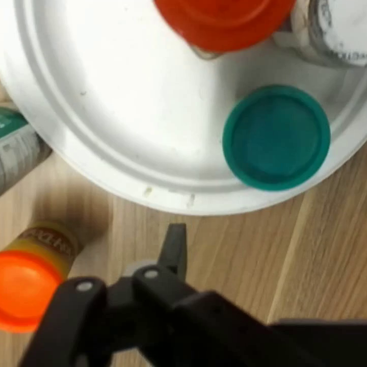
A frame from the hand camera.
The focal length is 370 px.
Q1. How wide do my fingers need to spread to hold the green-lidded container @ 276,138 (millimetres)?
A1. 50 mm

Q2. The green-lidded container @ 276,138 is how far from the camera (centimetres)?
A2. 17.5 cm

